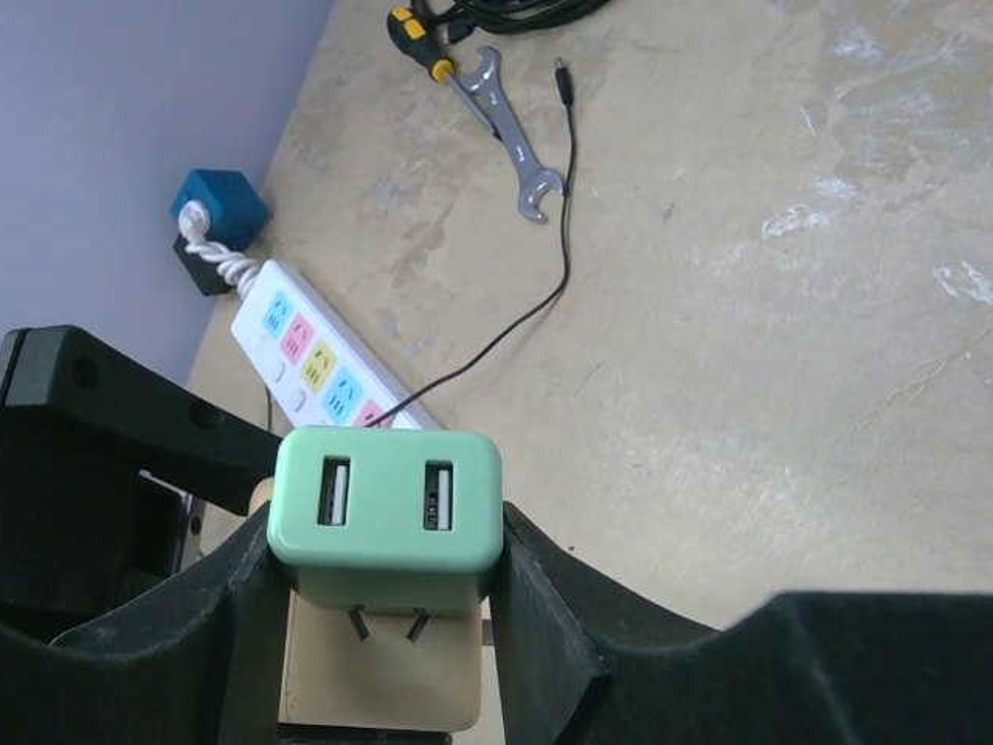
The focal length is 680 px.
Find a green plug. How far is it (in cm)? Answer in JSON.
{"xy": [385, 520], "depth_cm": 11.3}
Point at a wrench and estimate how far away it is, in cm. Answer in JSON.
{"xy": [511, 138], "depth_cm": 45.7}
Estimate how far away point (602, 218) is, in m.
0.39
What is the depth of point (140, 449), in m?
0.16
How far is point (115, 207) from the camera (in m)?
0.67
